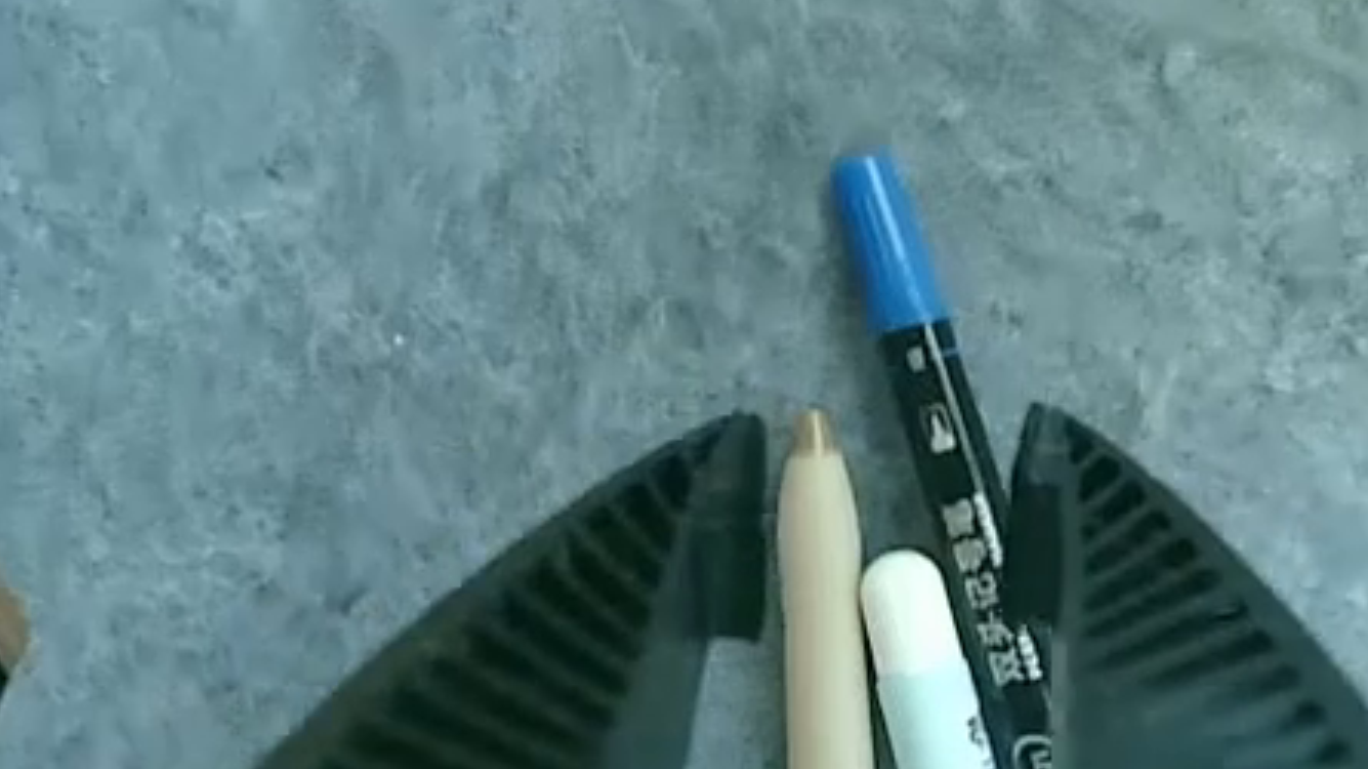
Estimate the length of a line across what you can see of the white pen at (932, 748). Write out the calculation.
Real size ≈ 1.2 cm
Edge pixels: (895, 759), (984, 735)
Size in the image = sqrt((984 - 895)^2 + (759 - 735)^2) = 92 px
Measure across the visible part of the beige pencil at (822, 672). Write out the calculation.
Real size ≈ 1.0 cm
Edge pixels: (785, 675), (865, 670)
Size in the image = sqrt((865 - 785)^2 + (675 - 670)^2) = 80 px
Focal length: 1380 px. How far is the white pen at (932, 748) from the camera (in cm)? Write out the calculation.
Depth = focal length * real size / size in the image = 1380 * 1.2 / 92 = 18.0 cm
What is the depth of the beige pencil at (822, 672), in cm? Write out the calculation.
Depth = focal length * real size / size in the image = 1380 * 1.0 / 80 = 17.2 cm
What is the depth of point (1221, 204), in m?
0.198
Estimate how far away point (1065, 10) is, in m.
0.204
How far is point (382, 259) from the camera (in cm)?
19.5
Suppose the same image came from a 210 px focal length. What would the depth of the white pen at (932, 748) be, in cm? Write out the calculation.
Depth = focal length * real size / size in the image = 210 * 1.2 / 92 = 2.7 cm
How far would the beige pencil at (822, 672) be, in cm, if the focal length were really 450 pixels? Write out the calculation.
Depth = focal length * real size / size in the image = 450 * 1.0 / 80 = 5.6 cm
